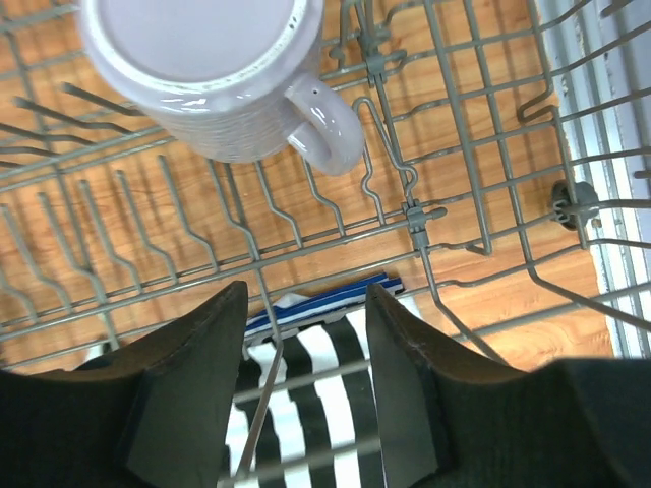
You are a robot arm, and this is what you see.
Question: Find the distance between point (254, 256) and point (115, 231).
(A) 0.17 meters
(B) 0.25 meters
(C) 0.12 meters
Answer: (C)

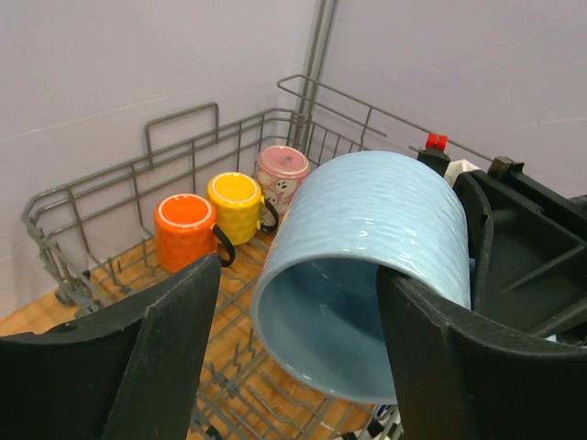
Question: Find the distance between point (53, 148) and point (269, 195).
(A) 0.29 meters
(B) 0.17 meters
(C) 0.49 meters
Answer: (A)

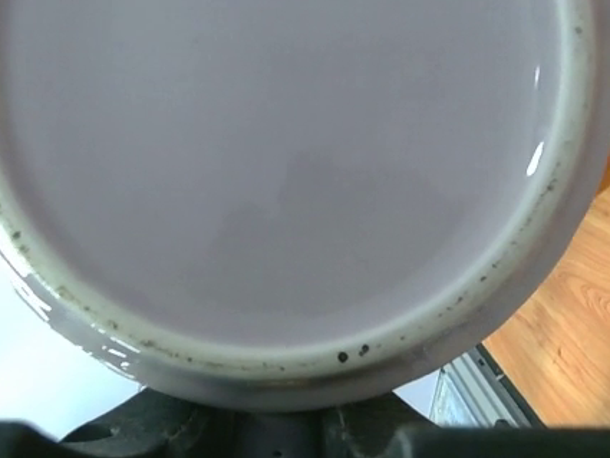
Question: Find the distance between point (371, 114) and point (563, 139).
(A) 0.12 meters
(B) 0.03 meters
(C) 0.06 meters
Answer: (B)

